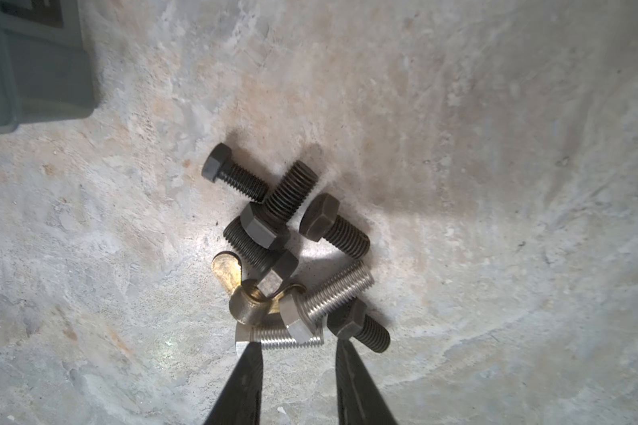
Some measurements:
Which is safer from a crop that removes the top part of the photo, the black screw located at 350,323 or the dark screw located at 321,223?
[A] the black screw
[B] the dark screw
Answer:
A
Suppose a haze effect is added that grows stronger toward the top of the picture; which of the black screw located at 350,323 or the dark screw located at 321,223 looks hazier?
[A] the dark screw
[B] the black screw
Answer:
A
